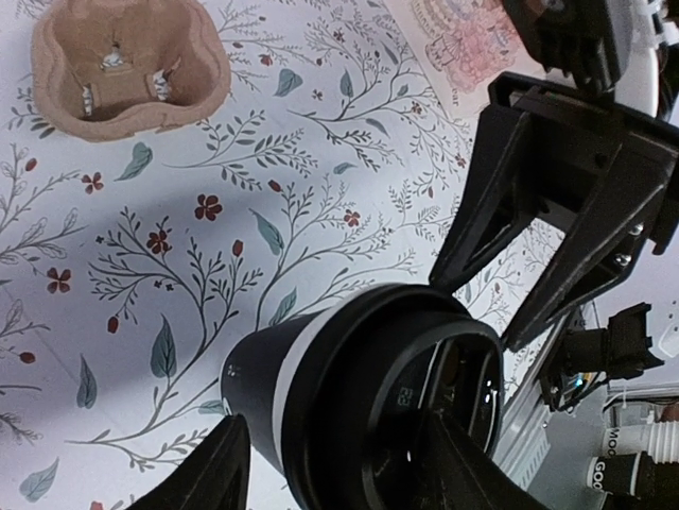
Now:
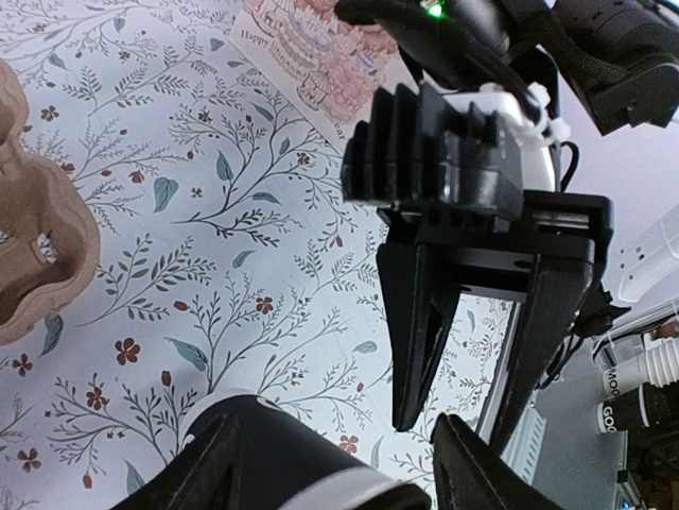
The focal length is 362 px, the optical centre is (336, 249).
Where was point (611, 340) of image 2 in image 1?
[625, 400]
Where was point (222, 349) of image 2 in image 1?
[301, 241]
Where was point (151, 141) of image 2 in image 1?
[286, 36]
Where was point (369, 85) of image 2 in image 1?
[497, 62]
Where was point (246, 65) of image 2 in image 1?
[383, 9]
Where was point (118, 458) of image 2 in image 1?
[156, 310]
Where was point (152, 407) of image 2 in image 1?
[212, 271]
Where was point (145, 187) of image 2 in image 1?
[272, 71]
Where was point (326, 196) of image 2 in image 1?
[429, 148]
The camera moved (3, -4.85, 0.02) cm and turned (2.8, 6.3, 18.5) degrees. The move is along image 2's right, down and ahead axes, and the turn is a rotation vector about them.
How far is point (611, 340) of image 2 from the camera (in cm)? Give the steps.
In image 1: (625, 400)
Lens distortion: too large to triangulate
Depth by eye ≈ 59.9 cm
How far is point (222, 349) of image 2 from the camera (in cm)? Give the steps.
In image 1: (301, 241)
Lens distortion: too large to triangulate
Depth by eye ≈ 22.7 cm
